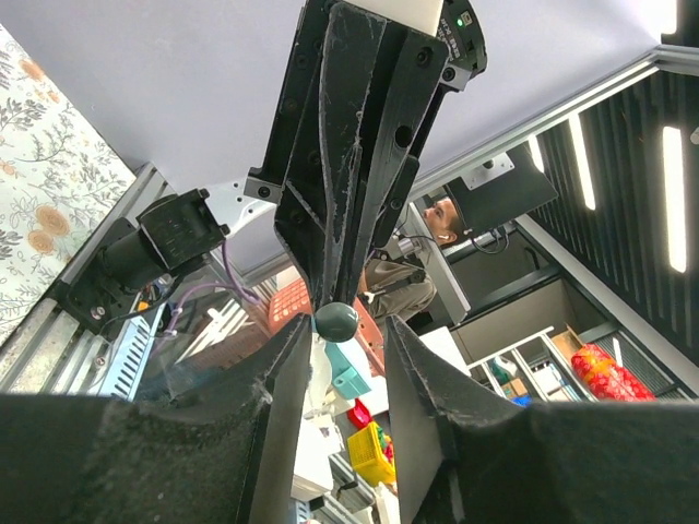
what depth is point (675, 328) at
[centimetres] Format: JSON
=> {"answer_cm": 359.5}
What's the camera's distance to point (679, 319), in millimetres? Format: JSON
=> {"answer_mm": 3484}
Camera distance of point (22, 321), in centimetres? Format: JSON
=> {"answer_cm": 38.2}
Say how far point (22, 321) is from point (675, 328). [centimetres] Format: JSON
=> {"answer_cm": 447.3}
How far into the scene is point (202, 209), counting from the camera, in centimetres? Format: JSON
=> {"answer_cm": 48.1}
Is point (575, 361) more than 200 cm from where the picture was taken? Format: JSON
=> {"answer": true}
